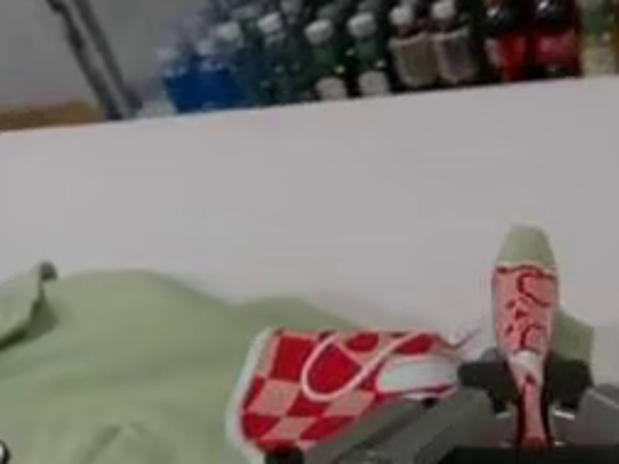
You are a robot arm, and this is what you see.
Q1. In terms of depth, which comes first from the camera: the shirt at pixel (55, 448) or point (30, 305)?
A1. shirt at pixel (55, 448)

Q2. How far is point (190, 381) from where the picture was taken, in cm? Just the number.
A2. 30.8

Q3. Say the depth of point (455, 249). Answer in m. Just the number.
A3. 0.312

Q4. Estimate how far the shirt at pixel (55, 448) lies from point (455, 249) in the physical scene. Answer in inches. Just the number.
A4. 6.0

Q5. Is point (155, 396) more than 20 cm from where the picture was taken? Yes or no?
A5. yes

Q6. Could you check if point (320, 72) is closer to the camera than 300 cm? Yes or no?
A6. yes

